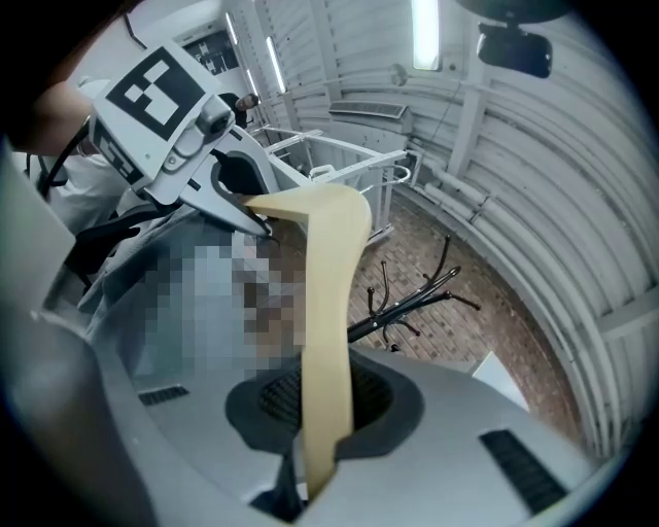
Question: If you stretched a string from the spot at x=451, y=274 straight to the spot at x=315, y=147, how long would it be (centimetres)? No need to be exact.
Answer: 131

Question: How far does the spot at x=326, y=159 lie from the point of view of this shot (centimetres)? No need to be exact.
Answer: 108

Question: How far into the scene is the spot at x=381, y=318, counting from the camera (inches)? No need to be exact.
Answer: 18

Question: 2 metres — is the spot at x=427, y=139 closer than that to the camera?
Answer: Yes.

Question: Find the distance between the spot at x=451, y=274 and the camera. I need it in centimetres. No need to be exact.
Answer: 50

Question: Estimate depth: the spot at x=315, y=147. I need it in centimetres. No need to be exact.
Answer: 111

